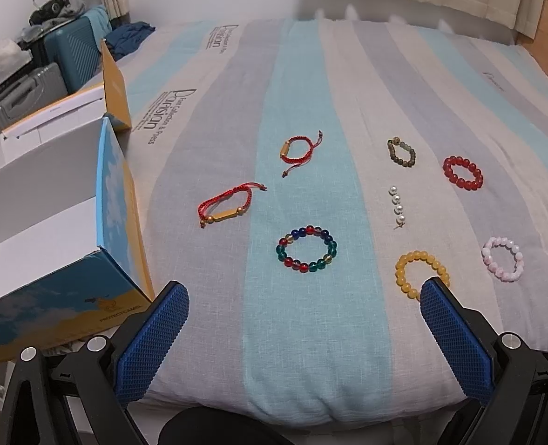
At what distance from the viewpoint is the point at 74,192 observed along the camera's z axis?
1.215ft

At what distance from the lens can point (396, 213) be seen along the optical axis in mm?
346

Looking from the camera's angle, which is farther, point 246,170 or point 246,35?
point 246,35

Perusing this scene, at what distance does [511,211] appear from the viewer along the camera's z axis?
1.091 feet

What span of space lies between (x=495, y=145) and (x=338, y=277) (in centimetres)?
45.9

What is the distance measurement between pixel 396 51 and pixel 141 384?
108.5 cm

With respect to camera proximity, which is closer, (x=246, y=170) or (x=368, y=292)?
(x=368, y=292)

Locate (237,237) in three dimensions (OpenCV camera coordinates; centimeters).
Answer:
(-4.3, 1.8, 33.8)

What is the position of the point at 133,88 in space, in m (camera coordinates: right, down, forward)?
(-0.425, -0.383, 0.708)

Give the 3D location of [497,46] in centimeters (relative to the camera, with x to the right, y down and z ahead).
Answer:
(108.3, -86.7, 88.5)

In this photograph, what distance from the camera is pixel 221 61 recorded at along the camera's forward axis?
78.5 cm

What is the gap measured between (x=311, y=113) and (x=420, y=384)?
486mm

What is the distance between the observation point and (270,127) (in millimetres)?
494

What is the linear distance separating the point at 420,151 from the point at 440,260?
217 millimetres

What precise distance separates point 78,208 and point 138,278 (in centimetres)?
22.7

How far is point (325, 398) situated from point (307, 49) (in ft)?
3.103

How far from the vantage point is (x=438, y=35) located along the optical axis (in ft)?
3.057

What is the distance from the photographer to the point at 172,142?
478mm

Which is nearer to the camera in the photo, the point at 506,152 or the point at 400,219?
the point at 400,219

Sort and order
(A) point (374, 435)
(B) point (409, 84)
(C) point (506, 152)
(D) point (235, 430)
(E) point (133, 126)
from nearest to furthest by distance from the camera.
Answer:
(D) point (235, 430), (A) point (374, 435), (C) point (506, 152), (E) point (133, 126), (B) point (409, 84)

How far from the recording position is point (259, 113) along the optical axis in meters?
0.534

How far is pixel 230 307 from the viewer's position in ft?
0.935

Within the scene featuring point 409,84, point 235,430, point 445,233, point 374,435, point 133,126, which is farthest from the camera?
point 409,84
